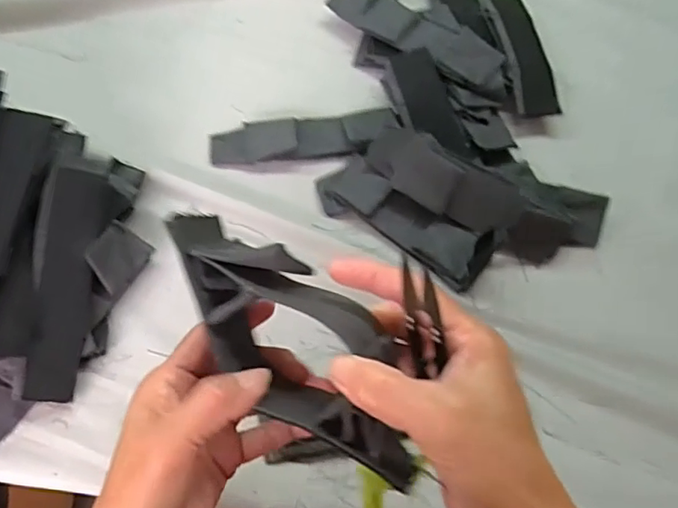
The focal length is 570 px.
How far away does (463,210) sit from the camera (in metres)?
0.490

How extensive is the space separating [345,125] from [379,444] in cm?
35.7

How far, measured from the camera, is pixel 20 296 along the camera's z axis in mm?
429

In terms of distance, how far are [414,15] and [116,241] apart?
369 millimetres

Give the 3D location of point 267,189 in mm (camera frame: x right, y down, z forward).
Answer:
(-68, -61, 532)

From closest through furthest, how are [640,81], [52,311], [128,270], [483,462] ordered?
[483,462], [52,311], [128,270], [640,81]

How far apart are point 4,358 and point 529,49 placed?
1.830 ft

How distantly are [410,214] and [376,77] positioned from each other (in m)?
0.175

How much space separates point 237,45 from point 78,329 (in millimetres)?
355

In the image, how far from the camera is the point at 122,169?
0.514 m

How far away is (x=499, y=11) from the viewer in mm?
616

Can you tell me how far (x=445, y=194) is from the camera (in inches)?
19.44

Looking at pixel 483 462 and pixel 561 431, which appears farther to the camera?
pixel 561 431

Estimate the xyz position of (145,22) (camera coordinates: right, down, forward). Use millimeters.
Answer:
(-218, -262, 628)

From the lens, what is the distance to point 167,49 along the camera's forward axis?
2.041ft

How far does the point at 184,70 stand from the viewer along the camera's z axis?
61.6 centimetres

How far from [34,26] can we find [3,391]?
0.394 m

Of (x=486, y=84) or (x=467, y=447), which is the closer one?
(x=467, y=447)

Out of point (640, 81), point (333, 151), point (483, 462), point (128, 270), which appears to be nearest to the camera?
point (483, 462)

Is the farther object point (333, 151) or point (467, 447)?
point (333, 151)

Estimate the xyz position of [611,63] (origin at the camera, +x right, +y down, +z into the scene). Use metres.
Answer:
(0.293, -0.206, 0.623)

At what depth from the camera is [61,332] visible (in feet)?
1.437

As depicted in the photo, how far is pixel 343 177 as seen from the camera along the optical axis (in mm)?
525
